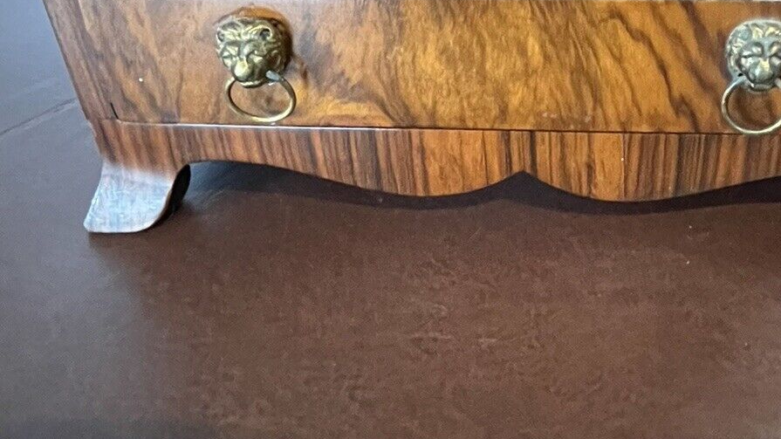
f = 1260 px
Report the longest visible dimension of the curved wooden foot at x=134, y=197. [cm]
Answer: 4.0
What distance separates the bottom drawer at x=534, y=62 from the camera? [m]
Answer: 0.397
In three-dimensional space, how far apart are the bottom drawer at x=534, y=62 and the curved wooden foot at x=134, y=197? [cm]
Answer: 15.8
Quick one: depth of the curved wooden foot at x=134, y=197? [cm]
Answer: 44.8
